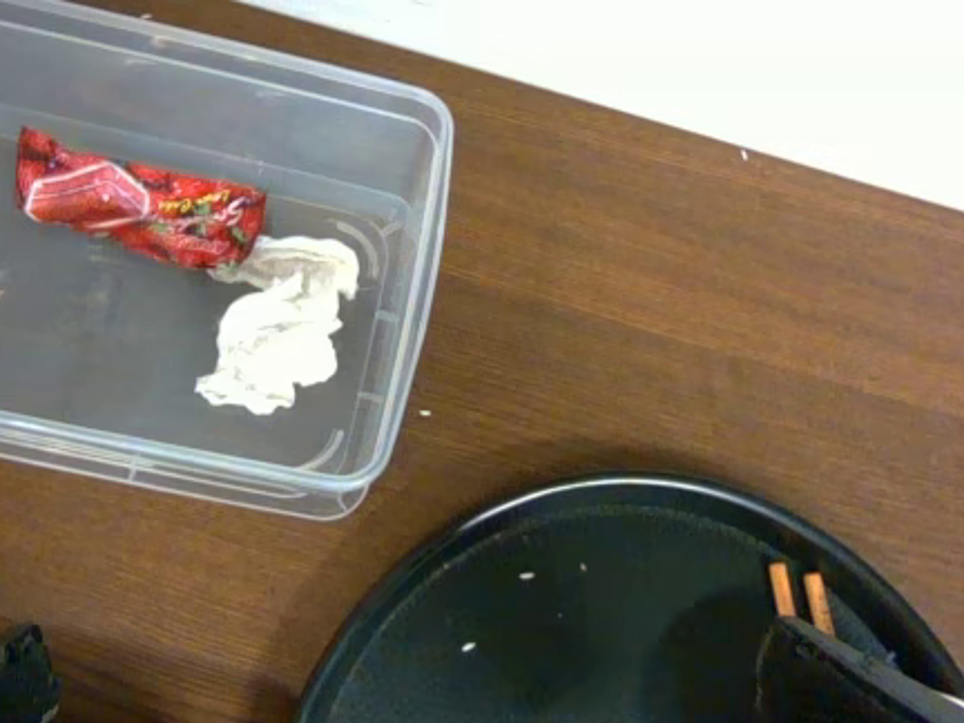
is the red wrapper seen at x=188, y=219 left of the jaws yes
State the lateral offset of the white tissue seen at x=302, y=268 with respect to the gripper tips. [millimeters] 56 mm left
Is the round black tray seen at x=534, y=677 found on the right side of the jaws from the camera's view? yes
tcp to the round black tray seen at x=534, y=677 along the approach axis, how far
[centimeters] 19.1 cm
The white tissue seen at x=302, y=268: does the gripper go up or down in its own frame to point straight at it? down
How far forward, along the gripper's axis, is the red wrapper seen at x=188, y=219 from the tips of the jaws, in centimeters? 31.3 cm
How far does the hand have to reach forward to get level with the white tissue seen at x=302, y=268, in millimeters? 294 mm
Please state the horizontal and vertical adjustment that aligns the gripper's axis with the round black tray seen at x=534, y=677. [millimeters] 61 mm right / 207 mm down
